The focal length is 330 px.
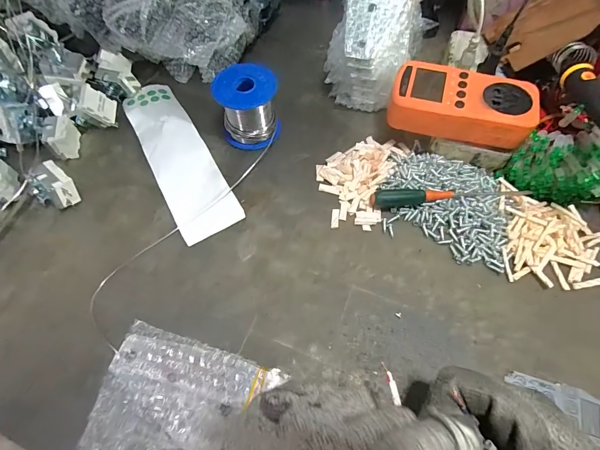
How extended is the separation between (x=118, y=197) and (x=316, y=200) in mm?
201

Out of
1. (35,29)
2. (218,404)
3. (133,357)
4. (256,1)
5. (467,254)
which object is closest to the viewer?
(218,404)

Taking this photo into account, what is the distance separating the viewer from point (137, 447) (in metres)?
0.204

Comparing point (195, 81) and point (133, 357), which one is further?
point (195, 81)

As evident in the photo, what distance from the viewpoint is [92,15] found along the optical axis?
344 mm

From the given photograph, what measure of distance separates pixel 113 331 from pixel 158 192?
134mm

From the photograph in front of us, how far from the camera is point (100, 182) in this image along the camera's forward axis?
1.112ft

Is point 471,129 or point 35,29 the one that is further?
point 35,29

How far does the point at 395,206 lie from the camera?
1.022 ft

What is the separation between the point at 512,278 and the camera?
0.285 meters

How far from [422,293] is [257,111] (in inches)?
9.40

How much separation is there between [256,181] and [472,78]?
0.229m

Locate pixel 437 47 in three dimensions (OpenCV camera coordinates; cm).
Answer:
(18.6, -24.0, 44.2)

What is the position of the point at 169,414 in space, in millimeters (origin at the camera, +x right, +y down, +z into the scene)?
(-88, 129, 223)

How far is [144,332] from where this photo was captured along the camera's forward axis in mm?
254

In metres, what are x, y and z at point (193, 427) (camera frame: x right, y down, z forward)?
(-0.071, 0.136, 0.219)

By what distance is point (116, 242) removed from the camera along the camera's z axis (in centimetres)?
31.0

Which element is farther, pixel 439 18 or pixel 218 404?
pixel 439 18

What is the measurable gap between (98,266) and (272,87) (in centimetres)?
23.4

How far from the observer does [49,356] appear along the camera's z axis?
0.851 ft

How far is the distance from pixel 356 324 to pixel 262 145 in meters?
0.210

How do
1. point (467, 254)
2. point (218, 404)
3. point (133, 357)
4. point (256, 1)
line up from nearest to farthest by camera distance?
1. point (218, 404)
2. point (133, 357)
3. point (467, 254)
4. point (256, 1)

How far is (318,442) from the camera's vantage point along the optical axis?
0.145m
